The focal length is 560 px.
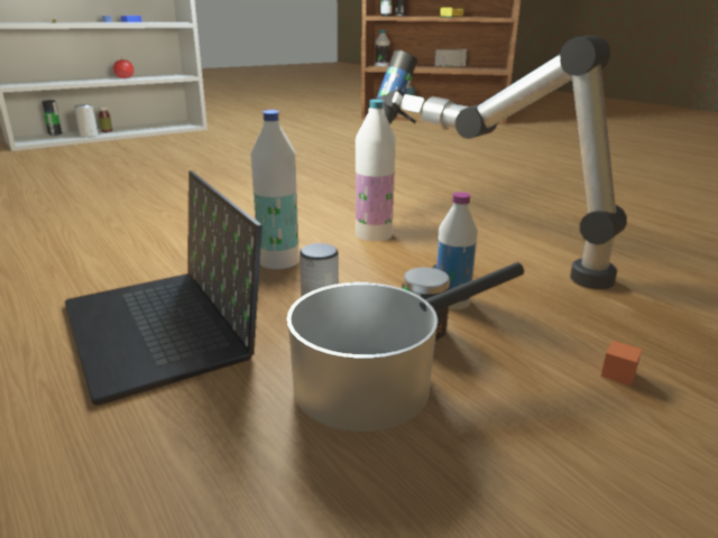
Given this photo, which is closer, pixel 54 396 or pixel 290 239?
pixel 54 396

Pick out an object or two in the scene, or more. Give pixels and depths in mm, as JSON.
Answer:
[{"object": "pot", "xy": [370, 331], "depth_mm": 878}, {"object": "laptop", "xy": [176, 308], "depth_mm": 983}, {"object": "bottle", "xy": [375, 176], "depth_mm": 1249}]

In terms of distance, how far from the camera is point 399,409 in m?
0.721

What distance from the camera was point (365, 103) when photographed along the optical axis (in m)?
2.779

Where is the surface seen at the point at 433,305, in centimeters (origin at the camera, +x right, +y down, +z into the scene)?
(10.5, 5.2, 79.7)

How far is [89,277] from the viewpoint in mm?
1123

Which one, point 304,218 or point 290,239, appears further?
point 304,218

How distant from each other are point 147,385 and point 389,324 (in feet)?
1.178

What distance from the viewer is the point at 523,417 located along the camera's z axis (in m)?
0.748

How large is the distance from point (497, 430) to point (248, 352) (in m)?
0.381

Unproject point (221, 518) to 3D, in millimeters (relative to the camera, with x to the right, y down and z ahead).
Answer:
(-145, 264, 595)

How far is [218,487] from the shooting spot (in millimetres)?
634

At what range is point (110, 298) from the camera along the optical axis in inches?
40.02

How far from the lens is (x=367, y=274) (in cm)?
115.1

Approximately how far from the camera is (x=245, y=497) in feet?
2.040

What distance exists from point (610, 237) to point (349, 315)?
52.8cm

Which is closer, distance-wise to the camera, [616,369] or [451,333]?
[616,369]

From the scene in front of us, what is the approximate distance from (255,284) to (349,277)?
1.127ft
